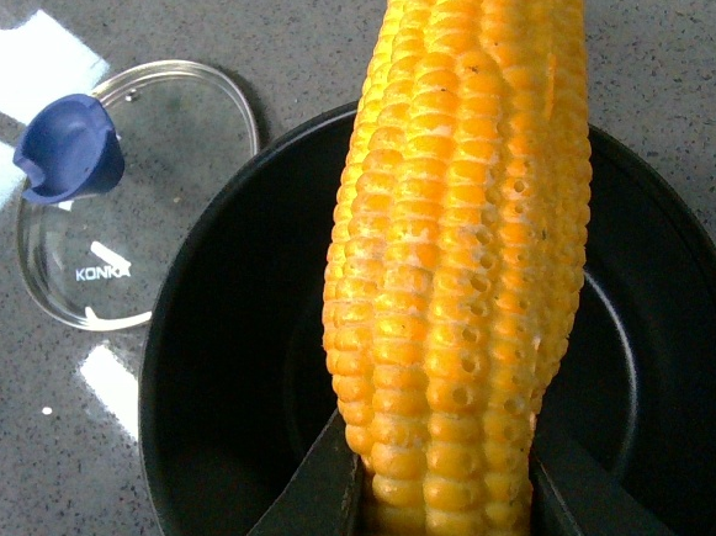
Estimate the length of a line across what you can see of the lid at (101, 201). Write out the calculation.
Physical span ≈ 16.8 cm
Endpoints: (37, 303), (191, 62)
Span in the image = √((191 - 37)² + (303 - 62)²) = 286 px
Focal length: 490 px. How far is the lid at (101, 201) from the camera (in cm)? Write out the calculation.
Distance = focal length × physical span / span in the image = 490 × 16.8 / 286 = 28.8 cm
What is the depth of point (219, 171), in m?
0.274
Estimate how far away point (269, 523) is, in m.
0.062
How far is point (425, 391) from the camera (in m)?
0.072
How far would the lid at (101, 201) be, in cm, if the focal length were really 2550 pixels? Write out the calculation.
Distance = focal length × physical span / span in the image = 2550 × 16.8 / 286 = 149.8 cm
